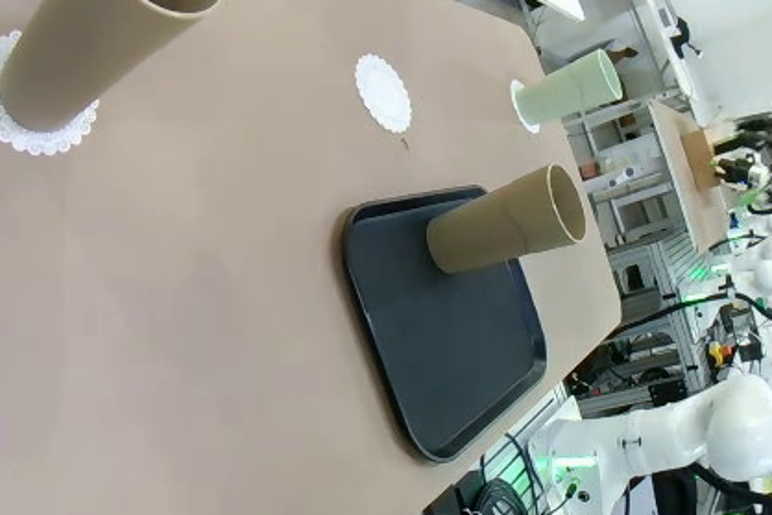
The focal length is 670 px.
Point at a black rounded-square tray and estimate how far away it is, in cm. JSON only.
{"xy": [455, 340], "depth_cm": 72.7}
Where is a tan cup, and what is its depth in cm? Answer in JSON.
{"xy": [72, 54], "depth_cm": 29.0}
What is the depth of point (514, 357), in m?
0.834
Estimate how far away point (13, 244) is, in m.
0.335
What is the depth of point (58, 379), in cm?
34.9
